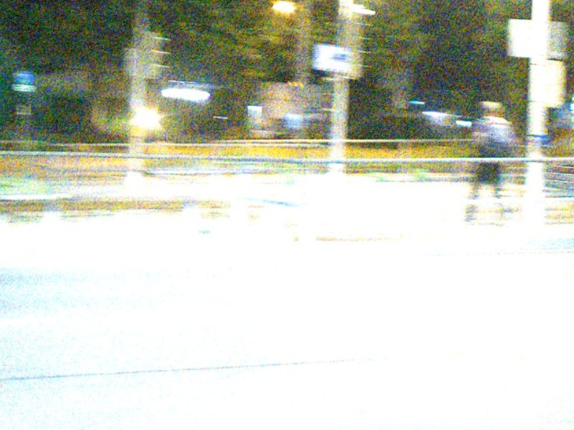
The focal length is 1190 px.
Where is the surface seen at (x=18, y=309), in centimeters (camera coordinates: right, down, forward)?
(-209, 70, 928)

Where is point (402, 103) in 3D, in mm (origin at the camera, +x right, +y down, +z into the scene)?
(5658, -5289, 59004)

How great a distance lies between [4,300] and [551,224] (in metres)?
8.91

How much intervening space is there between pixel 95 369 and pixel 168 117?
45.5 meters

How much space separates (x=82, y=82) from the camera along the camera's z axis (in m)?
52.3

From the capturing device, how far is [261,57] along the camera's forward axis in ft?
144

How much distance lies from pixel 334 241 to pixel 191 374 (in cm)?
604

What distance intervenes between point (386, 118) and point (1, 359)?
5469cm

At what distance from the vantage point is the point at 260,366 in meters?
7.52

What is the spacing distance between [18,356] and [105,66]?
42.2 metres

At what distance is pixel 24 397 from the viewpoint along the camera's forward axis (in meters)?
6.43

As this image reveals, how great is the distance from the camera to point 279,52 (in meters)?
44.4

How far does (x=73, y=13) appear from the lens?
43286 mm

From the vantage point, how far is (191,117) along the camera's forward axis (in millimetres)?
53065

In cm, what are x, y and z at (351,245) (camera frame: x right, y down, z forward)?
(70, 32, 1323)

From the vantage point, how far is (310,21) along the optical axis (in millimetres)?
42106

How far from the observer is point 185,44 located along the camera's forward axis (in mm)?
44447
